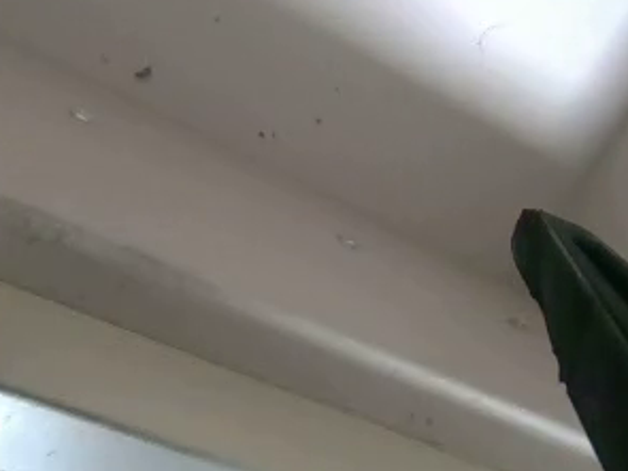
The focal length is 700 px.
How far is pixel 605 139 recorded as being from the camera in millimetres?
285

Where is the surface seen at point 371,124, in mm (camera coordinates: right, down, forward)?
(20, -40, 259)

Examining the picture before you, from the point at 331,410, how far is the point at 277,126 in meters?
0.119

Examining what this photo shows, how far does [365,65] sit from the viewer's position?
9.80 inches

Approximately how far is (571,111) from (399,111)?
66 mm

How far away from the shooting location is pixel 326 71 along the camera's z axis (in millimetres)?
246

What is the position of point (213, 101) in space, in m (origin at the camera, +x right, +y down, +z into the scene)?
(-0.035, -0.047, 0.240)

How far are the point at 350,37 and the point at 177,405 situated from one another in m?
0.155

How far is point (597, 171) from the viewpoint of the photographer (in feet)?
0.943

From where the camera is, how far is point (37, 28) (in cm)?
21.8

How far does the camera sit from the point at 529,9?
0.836 feet

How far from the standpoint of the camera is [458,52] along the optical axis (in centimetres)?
25.5

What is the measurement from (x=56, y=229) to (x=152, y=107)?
105 mm

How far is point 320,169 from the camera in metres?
0.259

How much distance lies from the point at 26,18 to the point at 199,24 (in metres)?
0.056

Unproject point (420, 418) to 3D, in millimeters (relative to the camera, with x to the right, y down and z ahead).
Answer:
(24, 42, 166)

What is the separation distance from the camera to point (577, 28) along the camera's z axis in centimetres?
26.3
